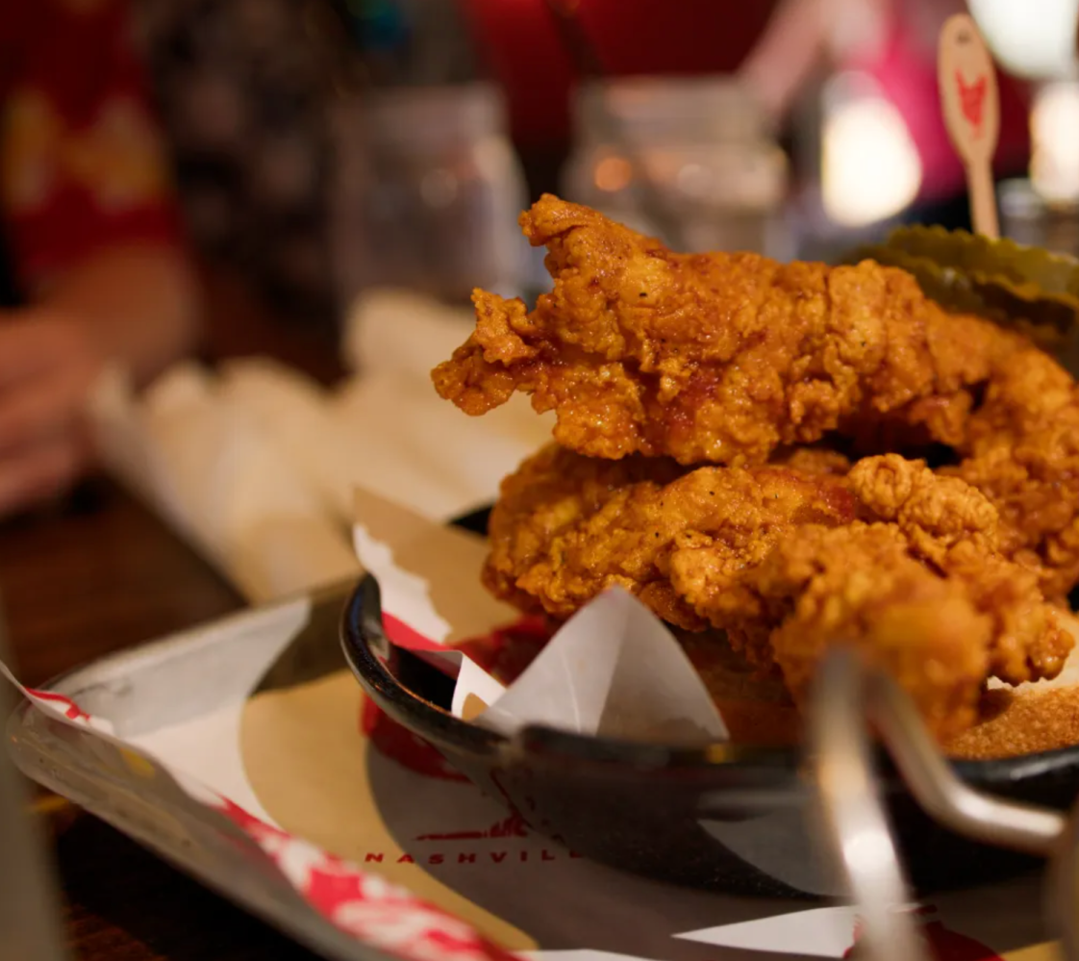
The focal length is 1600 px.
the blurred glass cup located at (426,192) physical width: 0.085 m.
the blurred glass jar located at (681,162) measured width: 0.090 m.
